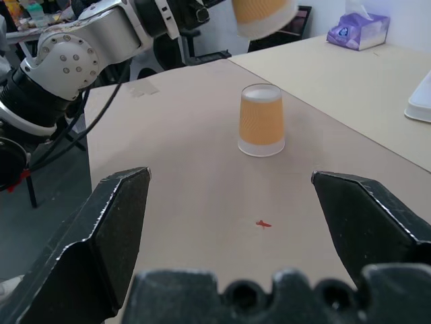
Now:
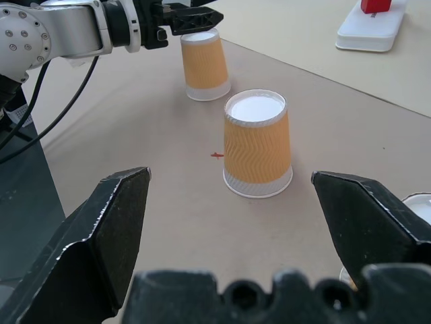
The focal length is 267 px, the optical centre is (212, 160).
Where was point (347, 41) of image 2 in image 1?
[418, 111]
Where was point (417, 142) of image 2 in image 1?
out of view
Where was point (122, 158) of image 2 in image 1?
[164, 209]
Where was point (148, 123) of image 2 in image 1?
[195, 172]
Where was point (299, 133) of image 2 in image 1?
hidden
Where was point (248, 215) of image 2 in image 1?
hidden
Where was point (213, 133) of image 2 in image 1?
[260, 197]
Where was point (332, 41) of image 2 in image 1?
[402, 109]
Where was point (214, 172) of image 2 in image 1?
[257, 245]
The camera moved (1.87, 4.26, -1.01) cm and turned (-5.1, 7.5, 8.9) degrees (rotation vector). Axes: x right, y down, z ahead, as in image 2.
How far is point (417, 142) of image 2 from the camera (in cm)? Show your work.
In image 1: out of view, so can't triangulate
Depth by eye ≈ 27.3 cm
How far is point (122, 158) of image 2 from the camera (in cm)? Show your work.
In image 1: (164, 209)
Lens distortion: small
With the camera's turn undone = (164, 209) rotated by (5.1, -7.5, -8.9) degrees = (134, 196)
Parallax in y = 196 − 158 = 38 px
Pixels from centre = 196 − 160 = 36 px
Depth = (focal length × move down − pixels from centre × move ahead) / parallax = (267 × 4.26 − 36 × (-1.01)) / 38 = (1137.42 − (-36.36)) / 38 = 1173.78 / 38 = 30.9 cm
